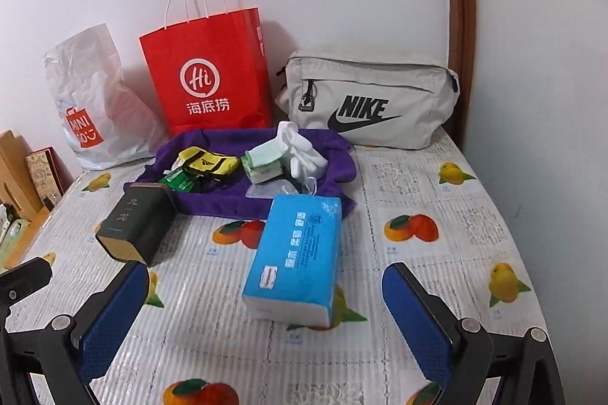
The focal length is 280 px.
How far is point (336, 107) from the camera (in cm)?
50.5
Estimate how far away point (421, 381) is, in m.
0.198
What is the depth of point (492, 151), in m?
0.497
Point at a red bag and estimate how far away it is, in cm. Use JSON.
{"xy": [208, 67], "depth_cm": 50.9}
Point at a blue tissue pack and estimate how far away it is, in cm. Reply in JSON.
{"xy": [289, 286], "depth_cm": 26.2}
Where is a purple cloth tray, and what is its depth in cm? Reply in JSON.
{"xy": [226, 199], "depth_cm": 41.6}
